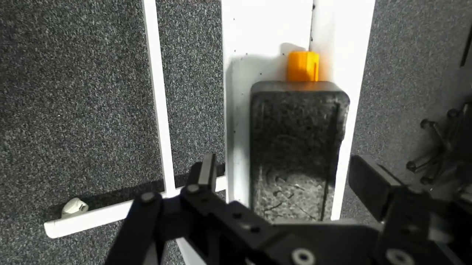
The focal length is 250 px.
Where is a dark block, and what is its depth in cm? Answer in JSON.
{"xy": [299, 109], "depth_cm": 13.5}
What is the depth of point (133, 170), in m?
0.936
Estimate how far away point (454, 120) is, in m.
1.925
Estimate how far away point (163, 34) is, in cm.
84.4
